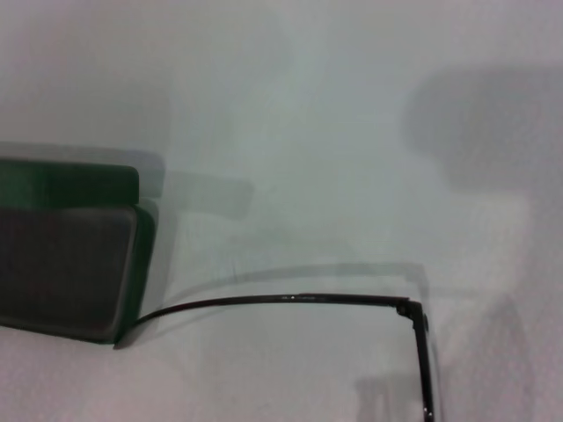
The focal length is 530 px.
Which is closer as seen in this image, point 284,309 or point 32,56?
point 284,309

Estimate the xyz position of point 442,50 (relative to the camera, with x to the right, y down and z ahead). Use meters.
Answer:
(0.076, -0.080, 0.263)

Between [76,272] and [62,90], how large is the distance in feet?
0.352

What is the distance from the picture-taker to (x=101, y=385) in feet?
0.865

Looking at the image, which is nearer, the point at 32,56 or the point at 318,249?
the point at 318,249

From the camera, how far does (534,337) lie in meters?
0.226

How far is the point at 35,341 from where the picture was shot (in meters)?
0.276

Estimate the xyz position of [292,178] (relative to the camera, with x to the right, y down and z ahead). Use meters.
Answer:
(0.003, -0.017, 0.265)

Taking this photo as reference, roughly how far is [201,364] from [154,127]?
4.99 inches

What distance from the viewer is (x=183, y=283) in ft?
0.872

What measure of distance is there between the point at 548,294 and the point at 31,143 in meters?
0.273

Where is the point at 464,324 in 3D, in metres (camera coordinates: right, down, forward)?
(0.077, 0.049, 0.233)

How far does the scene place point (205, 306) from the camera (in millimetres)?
259

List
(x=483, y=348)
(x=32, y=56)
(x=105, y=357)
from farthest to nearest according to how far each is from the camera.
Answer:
(x=32, y=56), (x=105, y=357), (x=483, y=348)

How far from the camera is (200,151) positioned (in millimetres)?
279

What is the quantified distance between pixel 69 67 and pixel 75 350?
0.157 meters

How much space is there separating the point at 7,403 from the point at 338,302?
176 millimetres

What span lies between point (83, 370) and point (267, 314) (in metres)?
0.098

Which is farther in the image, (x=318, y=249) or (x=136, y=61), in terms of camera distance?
(x=136, y=61)

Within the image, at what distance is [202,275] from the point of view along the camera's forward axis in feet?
0.867

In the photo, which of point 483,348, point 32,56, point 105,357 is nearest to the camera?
point 483,348

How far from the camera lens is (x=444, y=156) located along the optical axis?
0.824 feet

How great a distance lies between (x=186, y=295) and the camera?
26.4cm
